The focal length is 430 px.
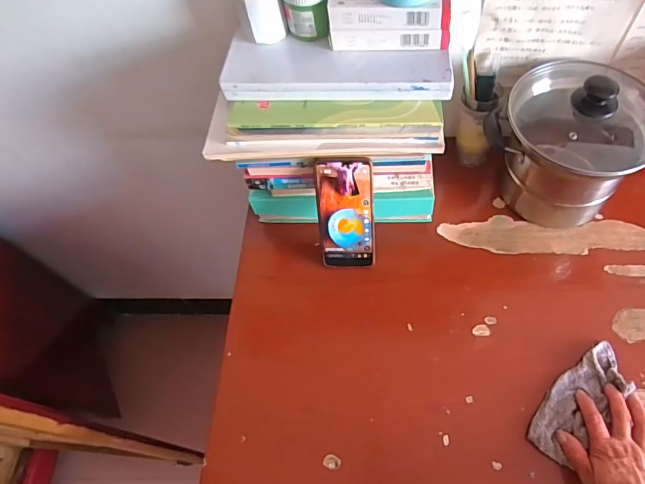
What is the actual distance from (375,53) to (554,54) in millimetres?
281

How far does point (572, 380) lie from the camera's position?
0.51m

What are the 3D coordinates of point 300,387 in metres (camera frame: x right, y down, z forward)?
(-0.025, 0.196, 0.577)

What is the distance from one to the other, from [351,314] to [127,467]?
41.86 inches

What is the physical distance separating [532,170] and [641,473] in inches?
16.24

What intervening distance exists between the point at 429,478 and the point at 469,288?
261 mm

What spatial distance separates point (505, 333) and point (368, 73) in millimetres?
386

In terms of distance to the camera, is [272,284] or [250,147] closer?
[250,147]

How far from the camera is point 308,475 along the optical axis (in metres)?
0.51

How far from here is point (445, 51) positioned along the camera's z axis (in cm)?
54.7

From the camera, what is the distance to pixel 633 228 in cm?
62.1

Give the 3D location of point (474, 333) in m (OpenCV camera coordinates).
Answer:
(0.214, 0.128, 0.572)

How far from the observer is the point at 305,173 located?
1.998ft

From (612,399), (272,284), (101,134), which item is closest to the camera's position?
(612,399)

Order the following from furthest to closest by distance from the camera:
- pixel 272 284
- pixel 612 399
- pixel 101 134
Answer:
pixel 101 134, pixel 272 284, pixel 612 399

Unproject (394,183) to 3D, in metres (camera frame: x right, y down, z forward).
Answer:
(0.105, -0.078, 0.601)

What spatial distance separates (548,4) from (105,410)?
1315mm

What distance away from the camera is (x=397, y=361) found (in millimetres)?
566

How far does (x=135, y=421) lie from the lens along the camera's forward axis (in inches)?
47.86

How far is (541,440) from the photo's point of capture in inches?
18.67

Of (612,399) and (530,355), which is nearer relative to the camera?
(612,399)

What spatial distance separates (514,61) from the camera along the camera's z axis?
0.64m

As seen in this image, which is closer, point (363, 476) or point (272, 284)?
point (363, 476)
